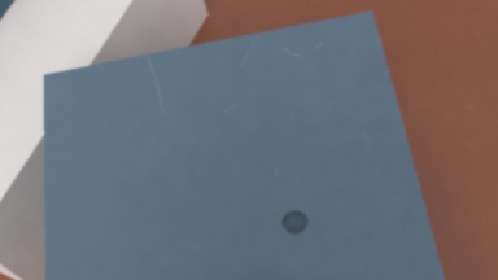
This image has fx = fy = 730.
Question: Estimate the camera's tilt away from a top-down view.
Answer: 28 deg.

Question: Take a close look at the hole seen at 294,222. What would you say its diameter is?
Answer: 0.6 centimetres.

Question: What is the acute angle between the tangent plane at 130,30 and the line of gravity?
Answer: 0 deg.

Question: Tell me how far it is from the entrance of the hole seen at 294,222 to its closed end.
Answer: 0.4 centimetres.

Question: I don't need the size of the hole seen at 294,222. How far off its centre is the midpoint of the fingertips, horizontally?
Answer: 3.8 centimetres.

